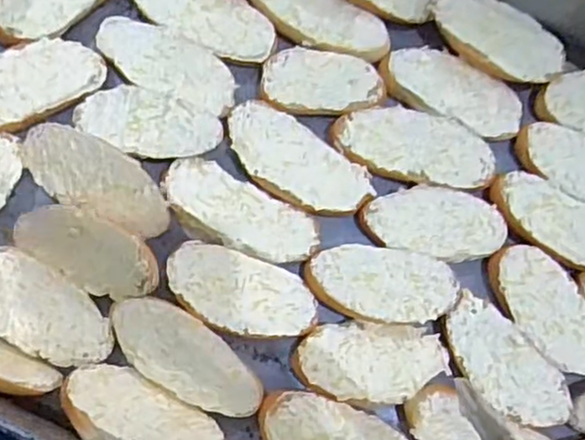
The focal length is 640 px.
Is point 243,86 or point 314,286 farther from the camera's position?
point 243,86

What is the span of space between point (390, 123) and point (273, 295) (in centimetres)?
13.0

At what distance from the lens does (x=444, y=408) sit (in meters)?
0.359

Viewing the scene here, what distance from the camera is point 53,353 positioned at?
35.1cm

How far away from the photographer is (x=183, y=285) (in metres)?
0.364

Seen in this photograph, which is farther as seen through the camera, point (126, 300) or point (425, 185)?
point (425, 185)

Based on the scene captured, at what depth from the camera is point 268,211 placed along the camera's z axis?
38.4 cm

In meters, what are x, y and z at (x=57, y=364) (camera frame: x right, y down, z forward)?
(-0.132, 0.082, 0.352)

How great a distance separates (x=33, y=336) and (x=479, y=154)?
0.288 metres

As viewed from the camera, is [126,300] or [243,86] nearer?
[126,300]

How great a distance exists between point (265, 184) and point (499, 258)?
15.0 cm

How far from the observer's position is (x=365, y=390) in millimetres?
363

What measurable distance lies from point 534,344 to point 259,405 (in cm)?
16.9

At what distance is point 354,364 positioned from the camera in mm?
368

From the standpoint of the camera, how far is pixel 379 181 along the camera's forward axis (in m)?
0.395

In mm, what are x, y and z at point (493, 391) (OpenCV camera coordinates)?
(118, 101, 375)

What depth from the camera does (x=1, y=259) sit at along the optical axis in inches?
13.92

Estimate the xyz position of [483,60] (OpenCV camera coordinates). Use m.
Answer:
(0.120, -0.101, 0.415)

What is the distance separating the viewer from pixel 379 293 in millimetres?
371

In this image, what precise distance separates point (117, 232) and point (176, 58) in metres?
0.121

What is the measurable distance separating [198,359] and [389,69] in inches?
8.53
